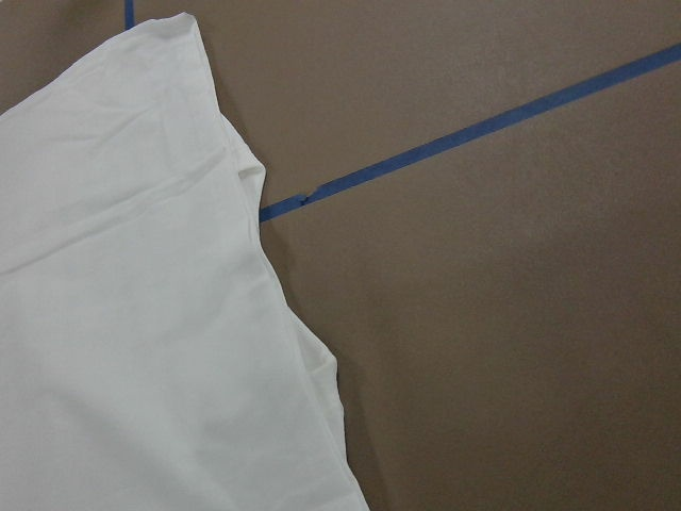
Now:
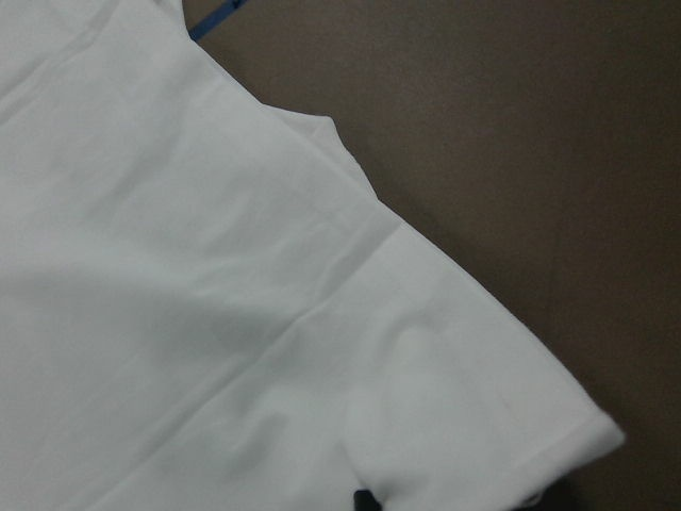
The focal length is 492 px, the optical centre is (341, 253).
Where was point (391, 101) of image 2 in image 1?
[388, 365]
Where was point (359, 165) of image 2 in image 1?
[343, 412]
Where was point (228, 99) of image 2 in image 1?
[264, 300]
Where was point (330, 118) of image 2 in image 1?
[335, 360]
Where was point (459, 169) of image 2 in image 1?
[419, 460]
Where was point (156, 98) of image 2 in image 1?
[213, 271]
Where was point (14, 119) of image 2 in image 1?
[108, 234]
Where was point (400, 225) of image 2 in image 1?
[352, 492]
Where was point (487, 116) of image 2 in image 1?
[460, 422]
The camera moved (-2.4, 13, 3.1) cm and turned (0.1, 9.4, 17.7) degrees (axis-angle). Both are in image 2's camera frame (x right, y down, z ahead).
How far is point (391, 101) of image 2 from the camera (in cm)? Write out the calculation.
Match in image 1: (388, 365)
Lens distortion: small
Without the rotation = (388, 365) rotated by (-0.1, -9.4, -17.7) degrees = (340, 358)
Shift in y = 358 - 101 = 257 px
Pixels from centre = 358 - 253 = 105 px
Depth = (focal length × move down - pixels from centre × move ahead) / shift = (492 × 13 - 105 × 3.1) / 257 = (6396 - 325.5) / 257 = 6070.5 / 257 = 23.6 cm
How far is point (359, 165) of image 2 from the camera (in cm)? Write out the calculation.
Match in image 1: (343, 412)
Lens distortion: small
Without the rotation = (343, 412) rotated by (-0.1, -9.4, -17.7) degrees = (312, 418)
Shift in y = 418 - 165 = 253 px
Pixels from centre = 418 - 253 = 165 px
Depth = (focal length × move down - pixels from centre × move ahead) / shift = (492 × 13 - 165 × 3.1) / 253 = (6396 - 511.5) / 253 = 5884.5 / 253 = 23.3 cm
